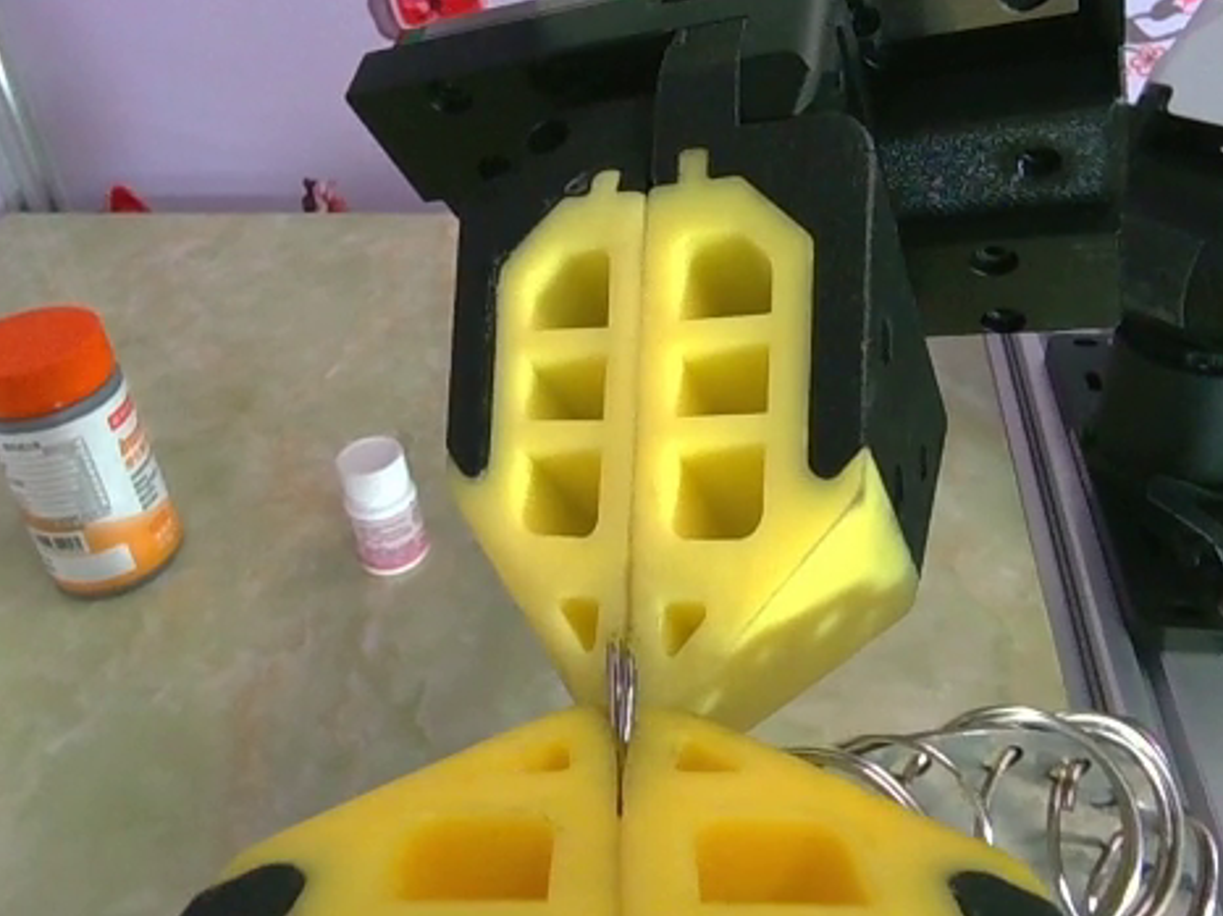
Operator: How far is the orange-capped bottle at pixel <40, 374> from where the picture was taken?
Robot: approx. 36.4 cm
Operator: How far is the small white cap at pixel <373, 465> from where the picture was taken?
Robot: approx. 39.5 cm
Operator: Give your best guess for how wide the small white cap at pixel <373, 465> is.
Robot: approx. 2.5 cm
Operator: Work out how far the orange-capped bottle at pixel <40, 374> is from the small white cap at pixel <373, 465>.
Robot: approx. 12.1 cm
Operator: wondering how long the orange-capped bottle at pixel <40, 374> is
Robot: approx. 11.6 cm
